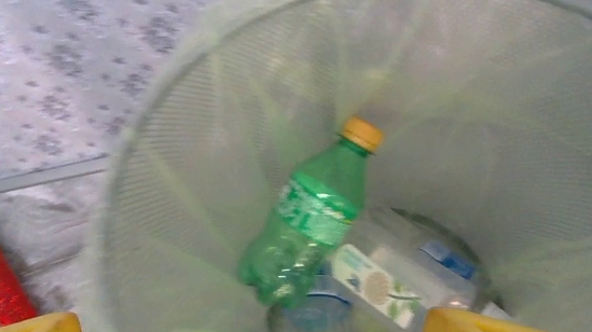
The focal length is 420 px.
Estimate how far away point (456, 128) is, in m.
0.296
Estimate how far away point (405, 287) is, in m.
0.309
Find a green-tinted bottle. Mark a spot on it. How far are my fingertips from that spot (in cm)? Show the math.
Where the fingertips would meet: pixel (253, 331), depth: about 9.3 cm
Green-tinted bottle: pixel (303, 225), depth: about 31.9 cm
Ahead = object depth - fingertip depth = 31.9 - 9.3 = 22.6 cm
Right of the fingertips: about 4.1 cm
Down from the fingertips: about 0.5 cm
Total distance = sqrt(ahead^2 + right^2 + down^2) = sqrt(22.6^2 + 4.1^2 + 0.5^2) = 23.0 cm
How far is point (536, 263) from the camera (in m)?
0.292
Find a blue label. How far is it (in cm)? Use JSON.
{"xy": [449, 259], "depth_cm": 34.9}
